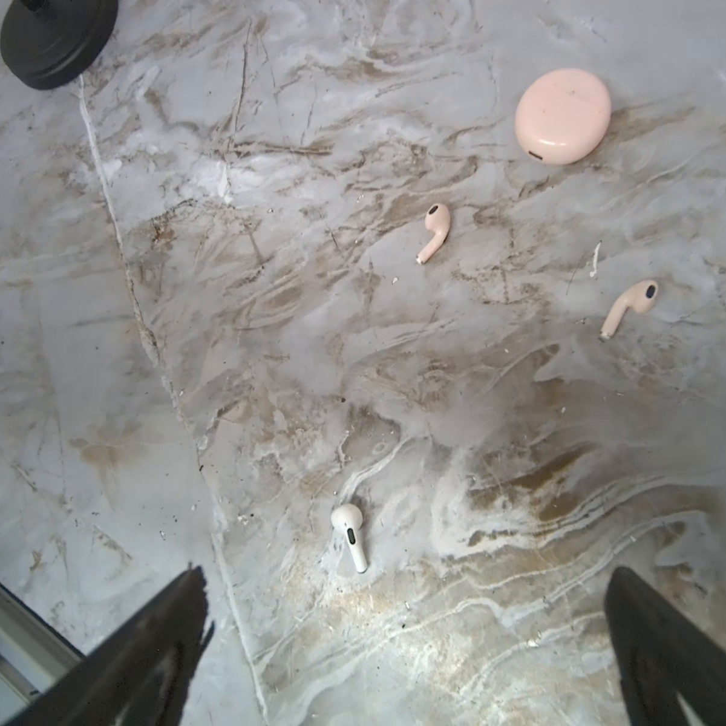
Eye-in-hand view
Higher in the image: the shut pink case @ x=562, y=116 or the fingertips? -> the shut pink case @ x=562, y=116
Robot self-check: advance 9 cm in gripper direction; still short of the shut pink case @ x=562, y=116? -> yes
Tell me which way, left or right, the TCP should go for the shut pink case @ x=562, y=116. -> right
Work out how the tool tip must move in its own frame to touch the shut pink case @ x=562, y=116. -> 8.6 cm right, 9.8 cm up, 18.6 cm forward
